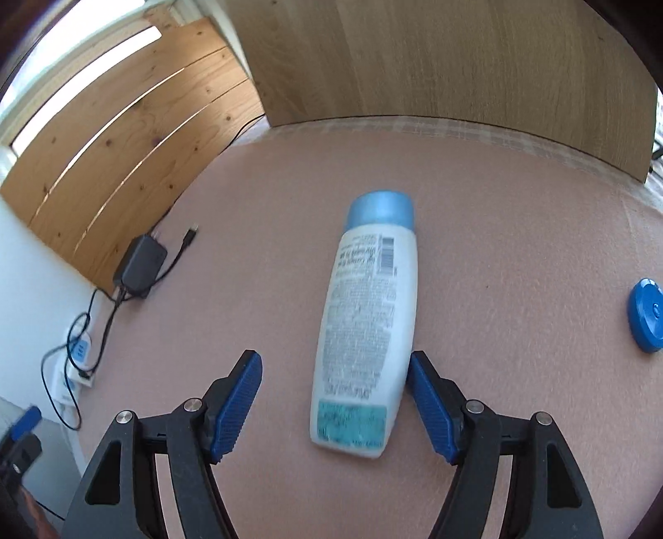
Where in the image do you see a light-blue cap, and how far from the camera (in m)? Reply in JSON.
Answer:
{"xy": [381, 211], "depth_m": 0.129}

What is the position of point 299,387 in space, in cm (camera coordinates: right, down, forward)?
(-1.8, 5.4, 13.1)

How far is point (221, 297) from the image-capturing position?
0.608 feet

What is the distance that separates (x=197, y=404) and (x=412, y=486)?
9.9 centimetres

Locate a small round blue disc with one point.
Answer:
[647,315]

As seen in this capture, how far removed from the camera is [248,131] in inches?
15.33

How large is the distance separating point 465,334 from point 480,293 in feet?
0.084

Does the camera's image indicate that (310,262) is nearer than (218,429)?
No

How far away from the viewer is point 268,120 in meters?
0.340

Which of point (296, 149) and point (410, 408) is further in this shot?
point (296, 149)

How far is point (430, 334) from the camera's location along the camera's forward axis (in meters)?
0.123

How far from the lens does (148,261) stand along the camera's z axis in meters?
0.231

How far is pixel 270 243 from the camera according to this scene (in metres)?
0.197

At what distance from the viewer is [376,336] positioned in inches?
4.08

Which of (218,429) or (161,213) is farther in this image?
(161,213)

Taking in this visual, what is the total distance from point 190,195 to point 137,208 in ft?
0.283

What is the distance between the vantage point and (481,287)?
4.94 inches

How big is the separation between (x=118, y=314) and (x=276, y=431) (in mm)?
273

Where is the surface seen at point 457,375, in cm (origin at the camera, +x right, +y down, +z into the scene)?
(6.0, 4.3, 10.8)
